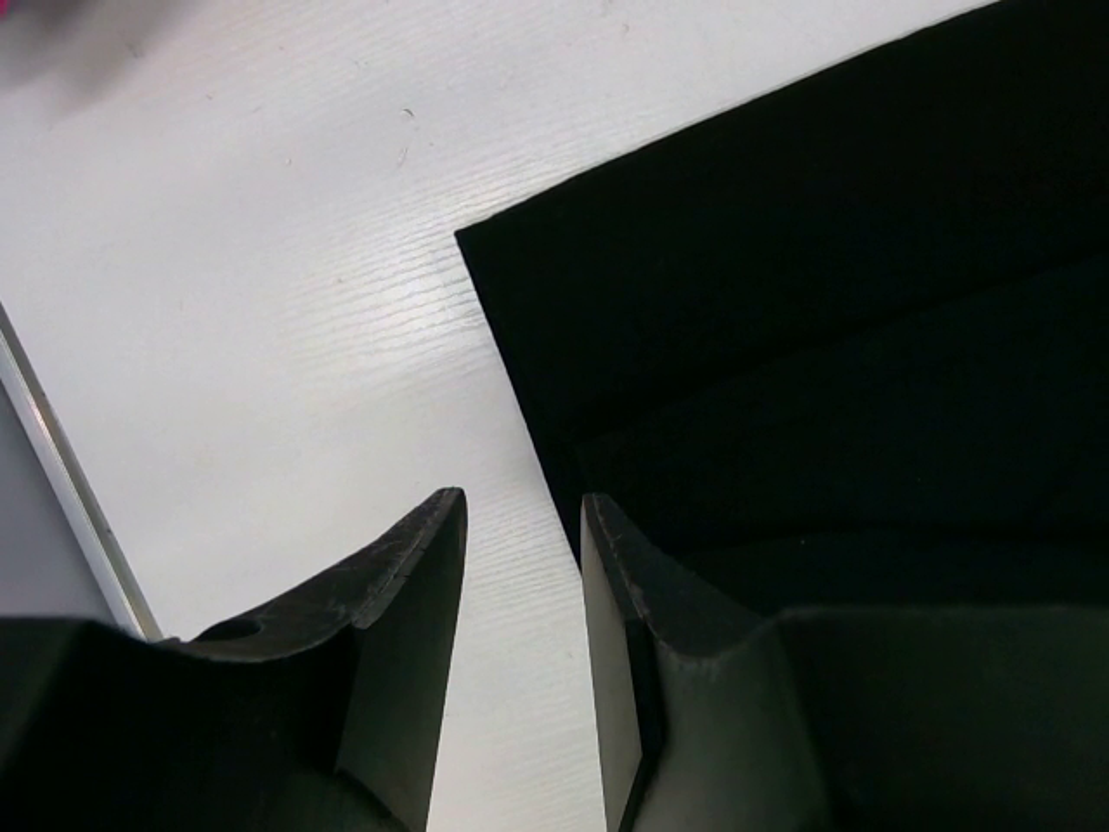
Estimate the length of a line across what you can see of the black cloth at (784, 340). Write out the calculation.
Real size ≈ 18.8 cm
Endpoints: (783, 90), (785, 547)
Size in the image = sqrt((785 - 783)^2 + (547 - 90)^2) = 457 px
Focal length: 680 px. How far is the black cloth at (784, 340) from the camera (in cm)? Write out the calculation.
Depth = focal length * real size / size in the image = 680 * 18.8 / 457 = 28.0 cm
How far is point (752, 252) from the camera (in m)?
0.274
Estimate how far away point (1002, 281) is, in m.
0.273
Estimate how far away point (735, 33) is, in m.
0.262
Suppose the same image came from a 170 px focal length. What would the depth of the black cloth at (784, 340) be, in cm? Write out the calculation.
Depth = focal length * real size / size in the image = 170 * 18.8 / 457 = 7.0 cm
